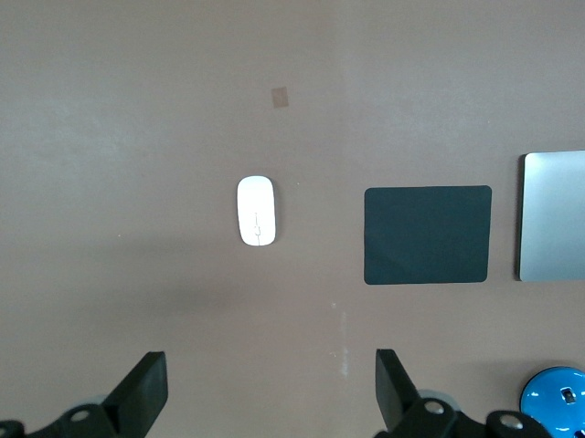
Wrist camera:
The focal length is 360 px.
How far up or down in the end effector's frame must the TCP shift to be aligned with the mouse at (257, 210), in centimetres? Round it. 5 cm up
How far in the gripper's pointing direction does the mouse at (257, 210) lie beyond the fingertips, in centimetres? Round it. ~41 cm
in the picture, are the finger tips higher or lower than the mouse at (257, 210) lower
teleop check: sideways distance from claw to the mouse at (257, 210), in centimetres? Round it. 5 cm to the left
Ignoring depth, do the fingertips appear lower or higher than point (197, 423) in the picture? higher
